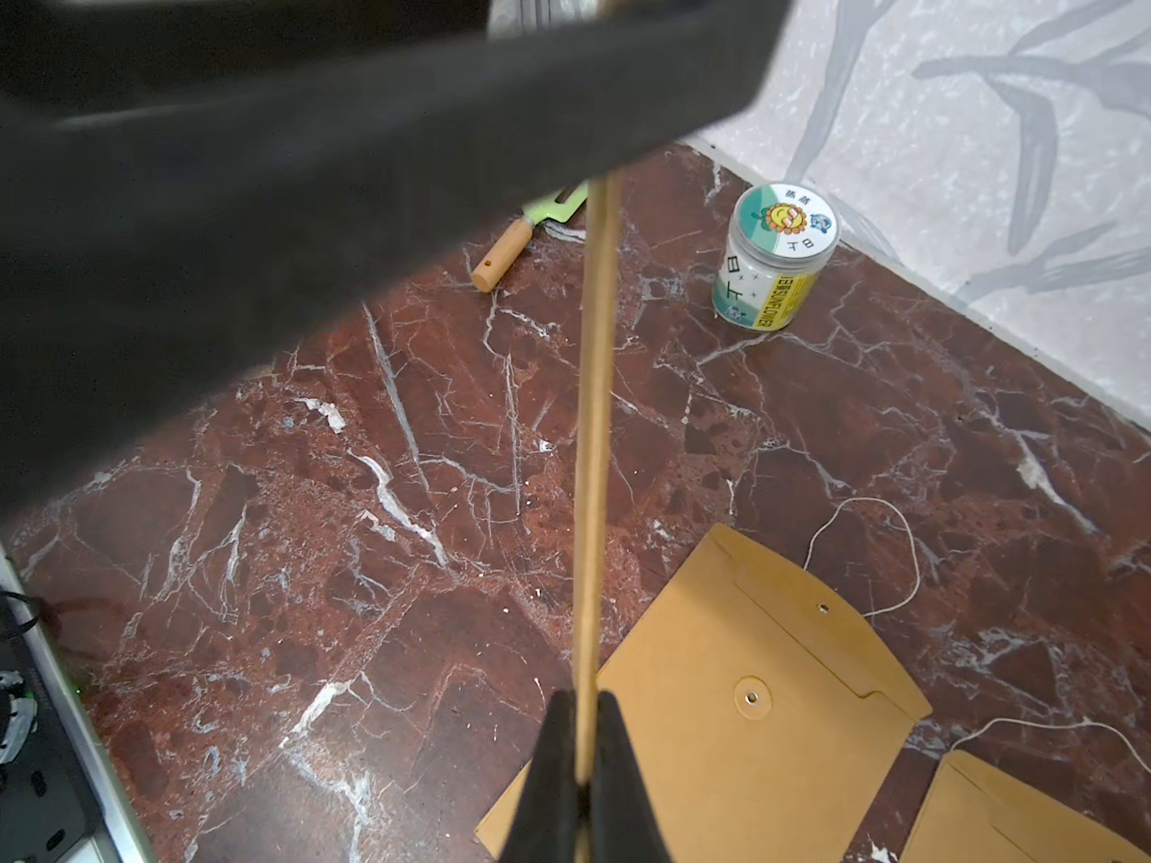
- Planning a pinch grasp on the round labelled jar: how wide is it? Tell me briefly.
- Best guess: 7.4 centimetres.
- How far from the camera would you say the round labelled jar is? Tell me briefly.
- That's 38.3 centimetres.
